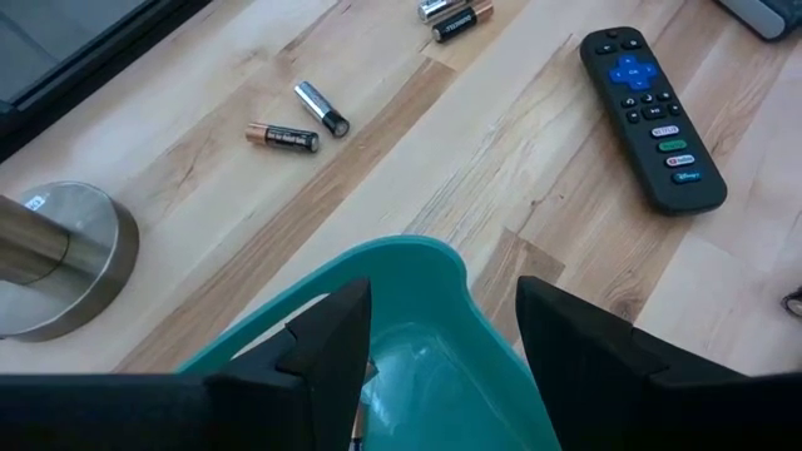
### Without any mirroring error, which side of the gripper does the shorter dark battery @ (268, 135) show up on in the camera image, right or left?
left

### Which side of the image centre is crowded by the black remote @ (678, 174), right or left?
right

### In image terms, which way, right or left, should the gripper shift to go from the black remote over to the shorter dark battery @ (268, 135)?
left

